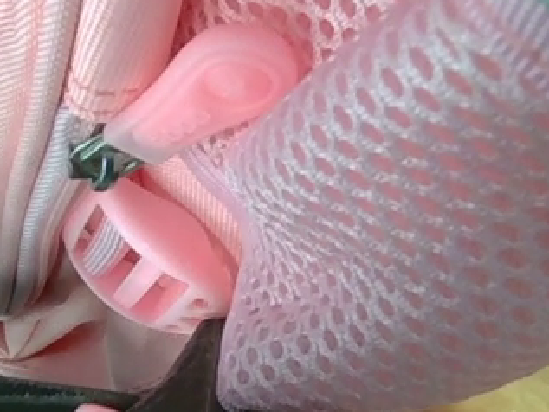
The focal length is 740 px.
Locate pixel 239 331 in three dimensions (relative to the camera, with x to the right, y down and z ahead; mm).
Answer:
(-5, 17, 101)

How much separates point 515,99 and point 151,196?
0.291ft

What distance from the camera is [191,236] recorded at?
14.2 cm

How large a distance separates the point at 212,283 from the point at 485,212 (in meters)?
0.074

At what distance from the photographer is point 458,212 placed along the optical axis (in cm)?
7.5

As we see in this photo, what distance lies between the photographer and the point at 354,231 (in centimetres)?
8.3

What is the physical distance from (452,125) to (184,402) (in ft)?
0.164

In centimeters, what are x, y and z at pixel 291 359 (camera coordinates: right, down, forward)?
(0.2, 1.9, 9.3)

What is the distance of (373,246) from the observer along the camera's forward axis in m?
0.082

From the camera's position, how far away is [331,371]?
0.294ft

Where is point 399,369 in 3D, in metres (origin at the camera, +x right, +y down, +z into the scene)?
(0.015, 0.019, 0.087)

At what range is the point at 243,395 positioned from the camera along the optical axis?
96mm

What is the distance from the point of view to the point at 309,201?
0.285 feet

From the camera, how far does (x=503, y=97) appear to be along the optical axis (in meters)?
0.069

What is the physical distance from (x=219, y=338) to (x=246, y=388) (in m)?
0.031

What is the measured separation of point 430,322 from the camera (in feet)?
0.269
